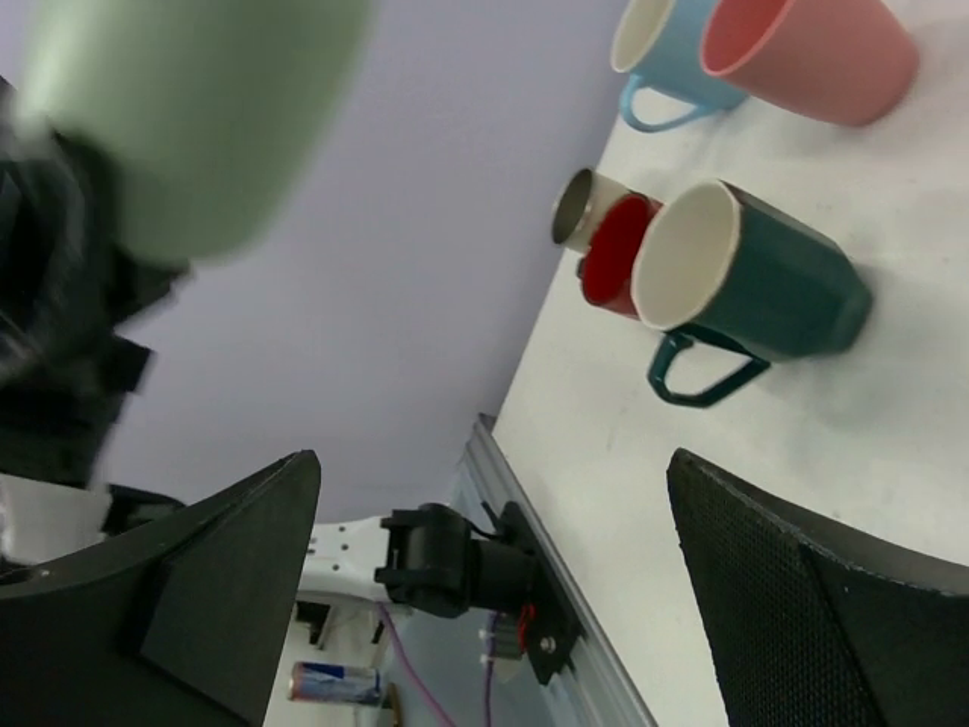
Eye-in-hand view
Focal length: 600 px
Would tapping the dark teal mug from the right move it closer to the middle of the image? yes
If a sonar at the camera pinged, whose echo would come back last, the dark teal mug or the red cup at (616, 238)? the red cup
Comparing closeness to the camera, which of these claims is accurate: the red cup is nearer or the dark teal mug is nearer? the dark teal mug is nearer
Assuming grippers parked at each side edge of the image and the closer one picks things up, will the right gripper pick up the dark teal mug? yes
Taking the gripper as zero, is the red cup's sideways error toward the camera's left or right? right
